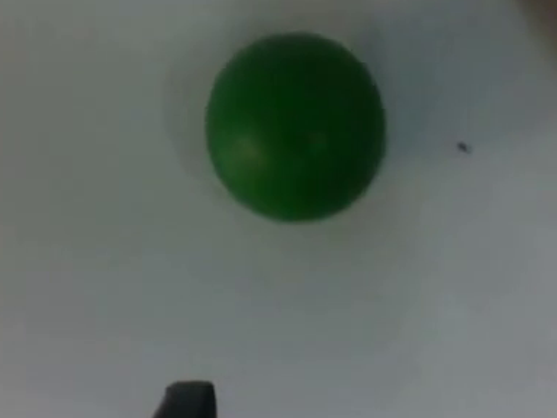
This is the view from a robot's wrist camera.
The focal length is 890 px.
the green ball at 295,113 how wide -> Somewhere near 4.2 cm.
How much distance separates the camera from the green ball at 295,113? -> 19.6 cm, roughly.
